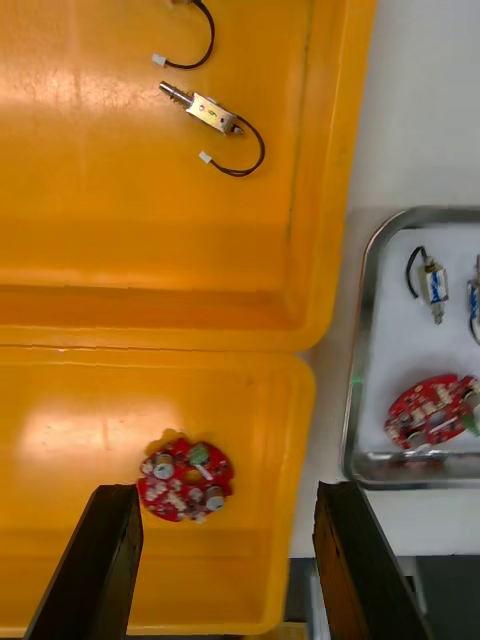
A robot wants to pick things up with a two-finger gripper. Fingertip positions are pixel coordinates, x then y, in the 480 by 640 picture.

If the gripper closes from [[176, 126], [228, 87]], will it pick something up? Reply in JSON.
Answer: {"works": true}

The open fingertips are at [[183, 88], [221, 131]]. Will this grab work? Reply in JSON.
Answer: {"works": false, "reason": "too_narrow"}

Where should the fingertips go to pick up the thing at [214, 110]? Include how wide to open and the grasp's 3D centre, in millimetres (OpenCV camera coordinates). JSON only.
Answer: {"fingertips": [[190, 135], [215, 83]], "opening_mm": 36, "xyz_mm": [-19, -136, 264]}

